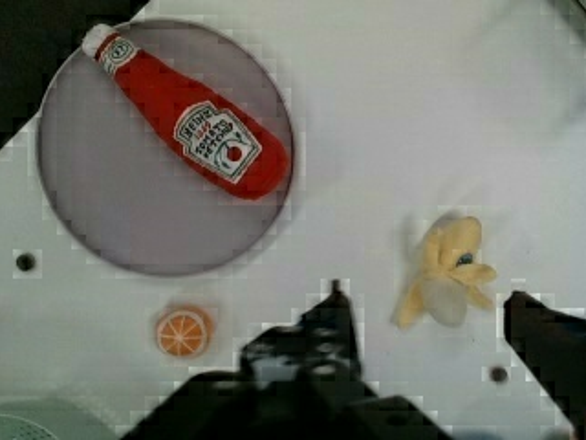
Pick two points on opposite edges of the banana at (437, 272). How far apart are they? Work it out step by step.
Actual size ≈ 9.6 cm
Opposite edges: (424, 234), (455, 325)
Size in pixels = √((455 − 424)² + (325 − 234)²) = 96 px
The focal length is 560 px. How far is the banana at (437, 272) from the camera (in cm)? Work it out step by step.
Distance = focal length × actual size / size in pixels = 560 × 9.6 / 96 = 56.0 cm
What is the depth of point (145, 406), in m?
0.552
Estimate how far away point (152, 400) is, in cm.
55.2
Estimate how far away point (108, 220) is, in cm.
54.6
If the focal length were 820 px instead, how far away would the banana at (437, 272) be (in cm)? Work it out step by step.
Distance = focal length × actual size / size in pixels = 820 × 9.6 / 96 = 82.0 cm
